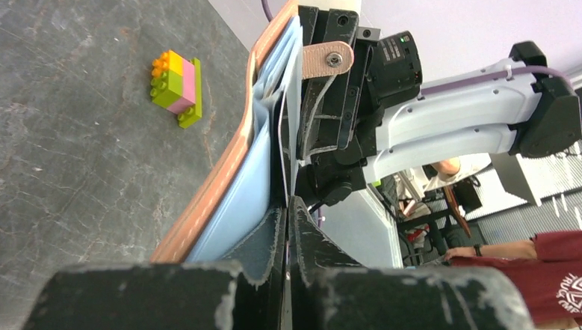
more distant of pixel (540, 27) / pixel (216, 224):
pixel (540, 27)
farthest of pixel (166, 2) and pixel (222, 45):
pixel (222, 45)
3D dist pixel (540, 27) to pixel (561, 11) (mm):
36
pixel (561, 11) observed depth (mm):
580
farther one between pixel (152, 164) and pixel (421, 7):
pixel (421, 7)
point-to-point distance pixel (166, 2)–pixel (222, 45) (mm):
114
